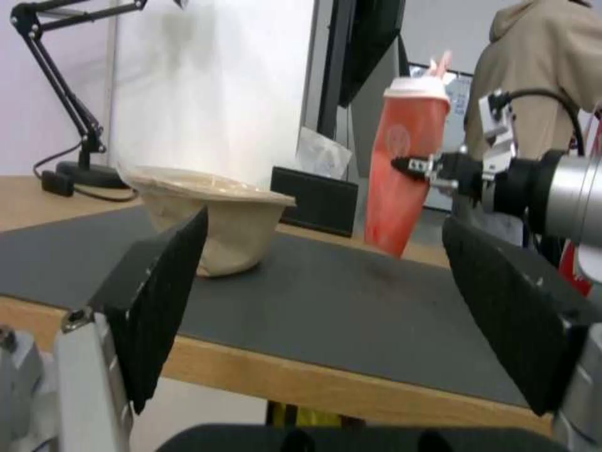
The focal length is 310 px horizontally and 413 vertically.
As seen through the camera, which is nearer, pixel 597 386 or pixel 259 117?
pixel 597 386

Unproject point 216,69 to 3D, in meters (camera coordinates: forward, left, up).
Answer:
(0.835, 0.231, 0.325)

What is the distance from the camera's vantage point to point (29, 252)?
0.888 feet

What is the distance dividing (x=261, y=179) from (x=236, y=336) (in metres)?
0.655

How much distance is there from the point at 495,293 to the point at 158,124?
35.94 inches

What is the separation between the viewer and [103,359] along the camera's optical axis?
2.61 inches

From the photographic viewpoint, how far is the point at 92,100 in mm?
812

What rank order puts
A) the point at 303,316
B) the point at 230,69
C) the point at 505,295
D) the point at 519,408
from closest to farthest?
the point at 505,295
the point at 519,408
the point at 303,316
the point at 230,69

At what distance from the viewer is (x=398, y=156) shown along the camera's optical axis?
15.89 inches

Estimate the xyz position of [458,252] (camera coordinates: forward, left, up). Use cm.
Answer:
(11.1, -5.8, -0.7)

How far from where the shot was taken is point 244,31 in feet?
2.710

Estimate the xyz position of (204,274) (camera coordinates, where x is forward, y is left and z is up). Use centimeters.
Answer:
(30.0, 9.5, -3.5)

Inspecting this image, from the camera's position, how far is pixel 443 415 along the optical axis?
0.206 meters

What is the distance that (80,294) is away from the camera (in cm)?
22.5

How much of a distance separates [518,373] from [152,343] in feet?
0.346

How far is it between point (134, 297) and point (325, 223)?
0.632 metres

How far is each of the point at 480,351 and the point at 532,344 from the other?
0.224m

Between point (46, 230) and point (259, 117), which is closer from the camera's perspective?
point (46, 230)

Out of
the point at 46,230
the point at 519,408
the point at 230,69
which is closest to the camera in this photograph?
the point at 519,408

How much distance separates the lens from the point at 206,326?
225 millimetres

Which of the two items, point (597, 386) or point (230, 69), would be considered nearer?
point (597, 386)

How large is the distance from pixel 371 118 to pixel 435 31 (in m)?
1.190

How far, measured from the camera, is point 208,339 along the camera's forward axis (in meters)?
0.212
